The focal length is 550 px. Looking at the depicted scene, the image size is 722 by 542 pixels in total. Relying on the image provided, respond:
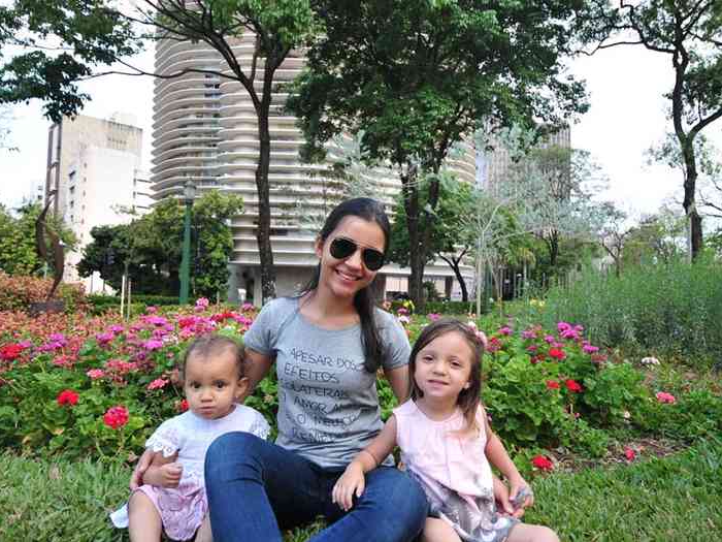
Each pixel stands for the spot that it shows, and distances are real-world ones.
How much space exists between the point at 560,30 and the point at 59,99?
13850 millimetres

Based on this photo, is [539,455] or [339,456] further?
[539,455]

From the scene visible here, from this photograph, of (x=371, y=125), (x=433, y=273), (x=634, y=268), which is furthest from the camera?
(x=433, y=273)

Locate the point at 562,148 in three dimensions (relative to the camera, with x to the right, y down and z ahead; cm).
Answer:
(1370, -834, 3703)

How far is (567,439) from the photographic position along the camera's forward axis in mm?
4007

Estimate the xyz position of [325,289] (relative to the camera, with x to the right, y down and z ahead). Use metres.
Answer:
(-0.16, 0.08, 2.48)

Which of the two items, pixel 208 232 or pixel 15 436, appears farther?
pixel 208 232

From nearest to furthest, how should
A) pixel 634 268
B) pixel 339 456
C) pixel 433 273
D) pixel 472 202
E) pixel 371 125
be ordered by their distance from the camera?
pixel 339 456, pixel 634 268, pixel 371 125, pixel 472 202, pixel 433 273

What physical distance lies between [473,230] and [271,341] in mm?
16514

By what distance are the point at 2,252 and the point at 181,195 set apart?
1619 cm

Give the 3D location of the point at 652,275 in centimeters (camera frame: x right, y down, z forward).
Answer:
(432, 6, 805)

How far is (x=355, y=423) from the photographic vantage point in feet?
7.72

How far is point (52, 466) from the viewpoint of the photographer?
322 cm

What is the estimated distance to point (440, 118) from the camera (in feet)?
47.3

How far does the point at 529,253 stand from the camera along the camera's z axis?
41.2m

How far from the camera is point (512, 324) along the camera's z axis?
7.51 m

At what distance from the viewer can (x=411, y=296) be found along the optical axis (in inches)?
736

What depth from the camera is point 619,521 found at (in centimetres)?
263

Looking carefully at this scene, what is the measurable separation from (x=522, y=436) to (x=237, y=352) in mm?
2318

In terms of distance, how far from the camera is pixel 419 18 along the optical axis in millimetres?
14419

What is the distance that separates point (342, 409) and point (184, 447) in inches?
28.2

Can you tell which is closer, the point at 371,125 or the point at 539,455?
the point at 539,455

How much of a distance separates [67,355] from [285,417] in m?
2.61
